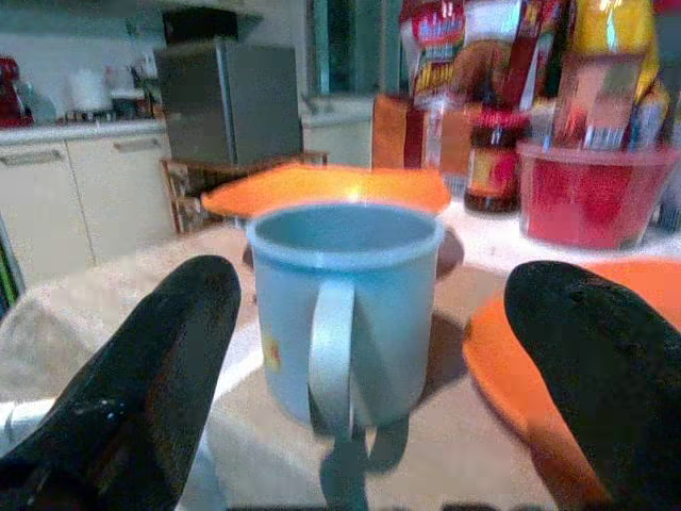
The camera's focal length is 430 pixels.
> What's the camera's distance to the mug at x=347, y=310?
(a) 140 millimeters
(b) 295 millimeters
(a)
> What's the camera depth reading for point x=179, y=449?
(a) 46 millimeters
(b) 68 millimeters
(b)
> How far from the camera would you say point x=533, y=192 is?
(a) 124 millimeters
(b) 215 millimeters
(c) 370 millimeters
(c)
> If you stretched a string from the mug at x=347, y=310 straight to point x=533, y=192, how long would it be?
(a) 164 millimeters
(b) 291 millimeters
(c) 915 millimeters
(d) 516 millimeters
(b)
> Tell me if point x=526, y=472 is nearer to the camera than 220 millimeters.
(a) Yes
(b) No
(a)
